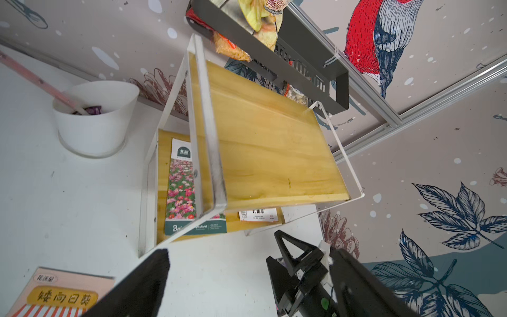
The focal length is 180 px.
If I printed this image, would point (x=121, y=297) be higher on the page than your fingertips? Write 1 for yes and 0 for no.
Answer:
0
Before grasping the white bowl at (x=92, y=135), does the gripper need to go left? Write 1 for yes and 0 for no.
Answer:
1
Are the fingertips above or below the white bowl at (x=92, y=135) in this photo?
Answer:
below
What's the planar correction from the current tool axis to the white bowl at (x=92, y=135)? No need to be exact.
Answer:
left: 30 centimetres, then down: 3 centimetres
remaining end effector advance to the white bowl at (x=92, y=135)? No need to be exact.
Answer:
25 centimetres
